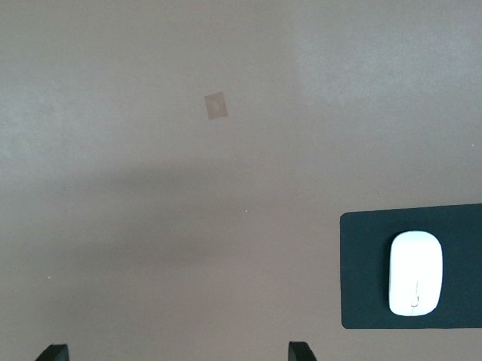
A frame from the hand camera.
Seen from the camera, the mouse lies at a depth of forty-five centimetres.
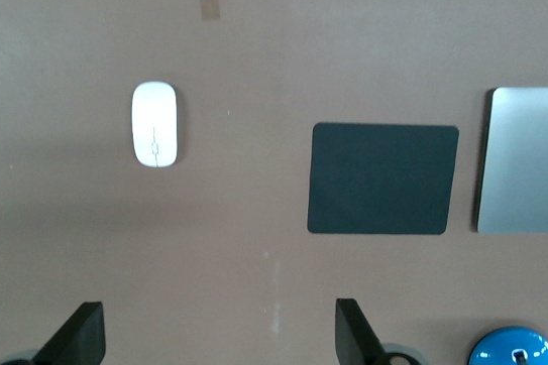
Seen from the camera, the mouse lies at a depth of fifty-one centimetres.
